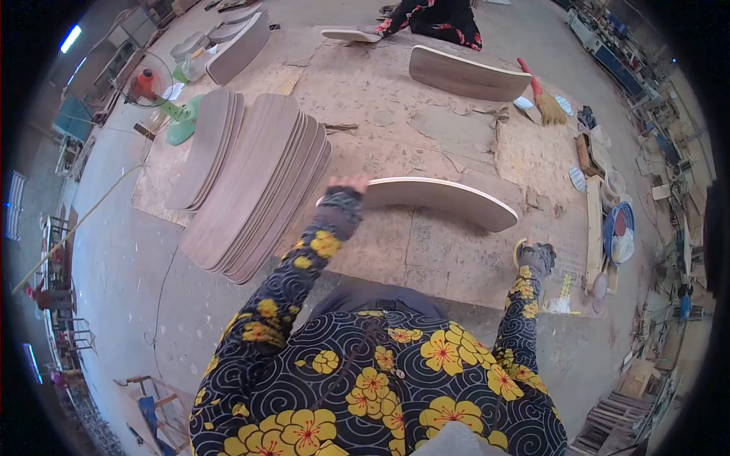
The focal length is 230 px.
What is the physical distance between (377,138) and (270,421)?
0.77m

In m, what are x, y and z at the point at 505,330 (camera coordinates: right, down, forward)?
(0.316, 0.206, 0.426)

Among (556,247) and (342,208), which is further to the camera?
(556,247)

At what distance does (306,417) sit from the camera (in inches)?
6.59

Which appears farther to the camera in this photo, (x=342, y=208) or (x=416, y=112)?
(x=416, y=112)

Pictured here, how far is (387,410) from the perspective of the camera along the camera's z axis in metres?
0.18

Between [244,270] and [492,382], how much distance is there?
0.63 metres

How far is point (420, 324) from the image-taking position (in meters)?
0.33

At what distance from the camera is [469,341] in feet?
0.91

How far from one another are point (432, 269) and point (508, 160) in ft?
1.64

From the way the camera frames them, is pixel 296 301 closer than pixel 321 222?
Yes

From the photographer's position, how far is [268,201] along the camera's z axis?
610 millimetres

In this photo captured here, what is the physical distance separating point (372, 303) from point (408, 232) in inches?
12.34

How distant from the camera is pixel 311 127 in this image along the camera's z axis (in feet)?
1.99

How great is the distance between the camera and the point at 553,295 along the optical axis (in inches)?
24.89

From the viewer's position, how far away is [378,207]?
70.0 centimetres

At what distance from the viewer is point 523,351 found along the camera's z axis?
346 mm

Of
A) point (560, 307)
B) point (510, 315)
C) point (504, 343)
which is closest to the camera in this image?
point (504, 343)

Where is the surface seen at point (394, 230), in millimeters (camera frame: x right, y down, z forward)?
(87, -27, 694)

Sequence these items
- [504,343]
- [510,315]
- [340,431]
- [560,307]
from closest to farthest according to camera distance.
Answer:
1. [340,431]
2. [504,343]
3. [510,315]
4. [560,307]

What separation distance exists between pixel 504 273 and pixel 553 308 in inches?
11.27

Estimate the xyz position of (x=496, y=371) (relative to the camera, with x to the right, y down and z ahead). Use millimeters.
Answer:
(169, 170, 230)

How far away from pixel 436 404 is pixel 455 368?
6.0 cm
